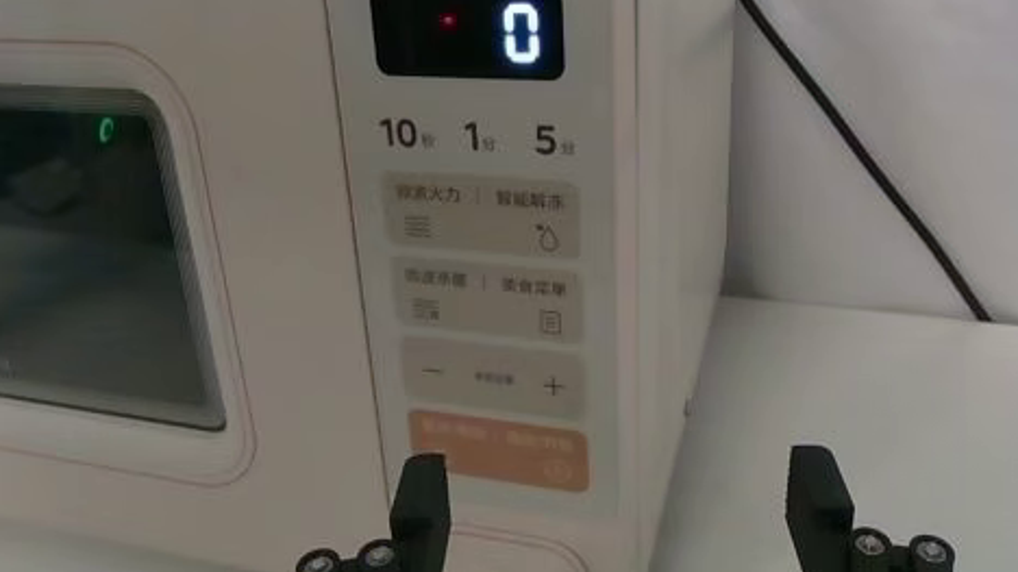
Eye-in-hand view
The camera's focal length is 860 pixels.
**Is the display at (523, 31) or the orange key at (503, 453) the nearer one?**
display

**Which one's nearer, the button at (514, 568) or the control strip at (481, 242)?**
control strip

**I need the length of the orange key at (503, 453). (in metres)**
0.058

